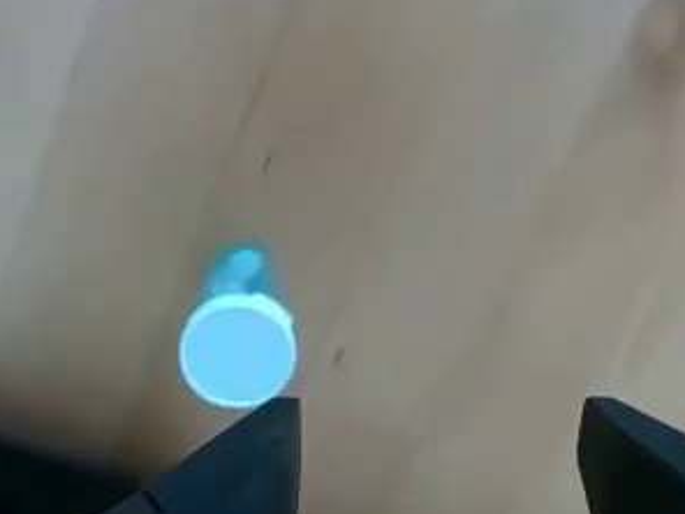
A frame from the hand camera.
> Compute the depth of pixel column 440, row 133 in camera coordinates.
roughly 22.9 centimeters
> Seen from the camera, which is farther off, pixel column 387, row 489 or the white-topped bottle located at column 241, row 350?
pixel column 387, row 489
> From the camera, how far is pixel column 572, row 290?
roughly 24.9 centimeters
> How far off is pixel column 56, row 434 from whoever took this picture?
roughly 23.9 centimeters
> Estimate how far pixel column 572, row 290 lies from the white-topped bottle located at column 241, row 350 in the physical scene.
roughly 12.6 centimeters
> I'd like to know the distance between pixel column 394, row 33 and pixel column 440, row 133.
roughly 3.2 centimeters
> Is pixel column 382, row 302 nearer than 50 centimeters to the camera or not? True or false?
true
